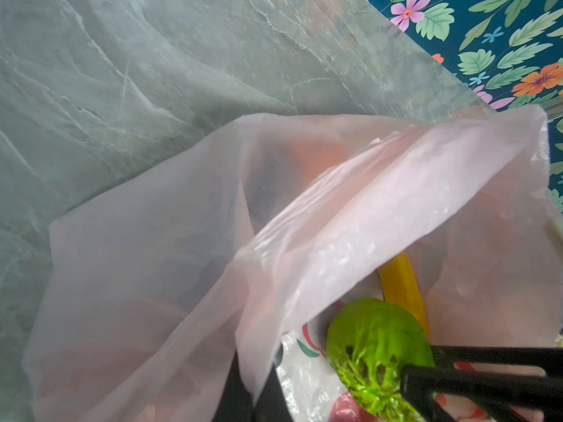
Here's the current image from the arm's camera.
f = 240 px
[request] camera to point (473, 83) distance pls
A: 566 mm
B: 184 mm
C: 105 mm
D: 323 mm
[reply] A: 566 mm
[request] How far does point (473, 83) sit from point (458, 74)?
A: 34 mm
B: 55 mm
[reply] B: 55 mm
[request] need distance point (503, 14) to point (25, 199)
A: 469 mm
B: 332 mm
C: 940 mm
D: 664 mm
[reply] D: 664 mm
